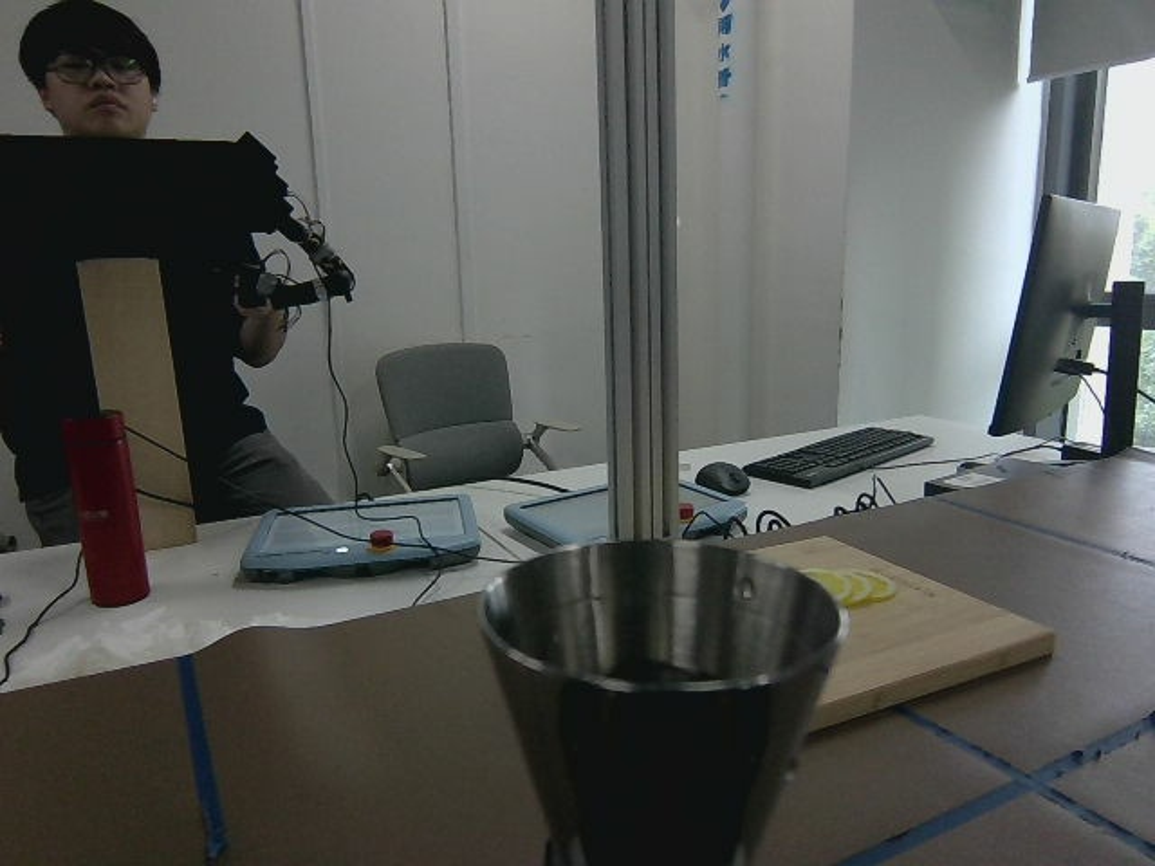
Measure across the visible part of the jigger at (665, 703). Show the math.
Physical size ≈ 7.5 cm
Edge pixels: (508, 703), (814, 703)
Apparent size = 814 − 508 = 306 px
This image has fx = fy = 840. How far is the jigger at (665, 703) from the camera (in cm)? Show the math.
Distance = focal length × physical size / apparent size = 840 × 7.5 / 306 = 20.6 cm
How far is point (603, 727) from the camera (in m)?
0.193
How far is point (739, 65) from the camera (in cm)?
264.4
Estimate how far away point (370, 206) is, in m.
2.486
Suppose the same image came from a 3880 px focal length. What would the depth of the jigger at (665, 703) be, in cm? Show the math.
Distance = focal length × physical size / apparent size = 3880 × 7.5 / 306 = 95.1 cm
